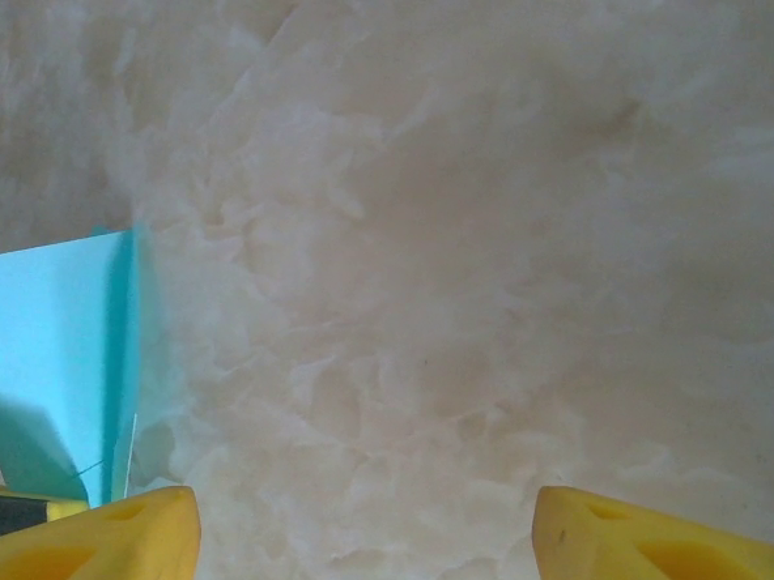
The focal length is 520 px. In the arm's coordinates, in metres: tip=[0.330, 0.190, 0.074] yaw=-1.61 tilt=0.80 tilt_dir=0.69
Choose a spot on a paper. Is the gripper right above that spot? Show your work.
Paper: pixel (49, 354)
Spot straight below the gripper: (493, 464)
Error right in the image ≈ -0.170 m
Error up in the image ≈ 0.034 m
Image right, in the arm's axes = (cos(yaw), sin(yaw)) = (cos(-1.61), sin(-1.61)) = (-0.039, -0.999)
Image up, in the arm's axes = (-sin(yaw), cos(yaw)) = (0.999, -0.039)
Move = error right × image right + error up × image up = -0.170 × (-0.039, -0.999) + 0.034 × (0.999, -0.039) = (0.041, 0.169) m
New position = tip + move = (0.330, 0.190) + (0.041, 0.169) = (0.371, 0.359) m
Distance to move = √(0.041² + 0.169²) = 0.174 m
Lined up (within 0.02 m)? 0.174 ≥ 0.02, so no
